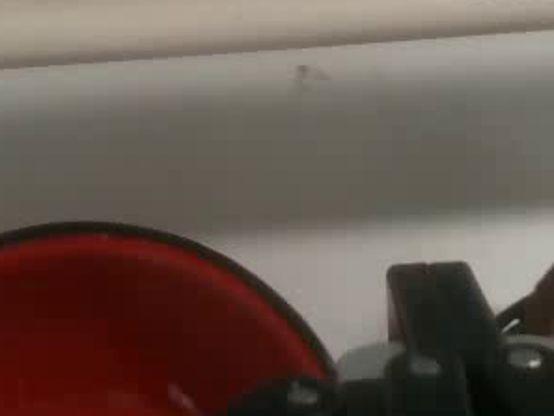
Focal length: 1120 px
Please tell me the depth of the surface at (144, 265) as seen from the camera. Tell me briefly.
0.337 meters, roughly.
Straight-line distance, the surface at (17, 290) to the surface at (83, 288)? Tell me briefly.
The distance is about 0.019 meters.
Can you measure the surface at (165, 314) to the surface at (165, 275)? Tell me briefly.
They're about 0.015 meters apart.
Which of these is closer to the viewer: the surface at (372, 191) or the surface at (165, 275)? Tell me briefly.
The surface at (165, 275).
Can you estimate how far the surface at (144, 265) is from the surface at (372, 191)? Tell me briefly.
Roughly 0.092 meters.
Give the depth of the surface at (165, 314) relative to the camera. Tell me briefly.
It's 0.346 meters away.
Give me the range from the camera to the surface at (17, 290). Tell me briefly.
Somewhere near 0.338 meters.
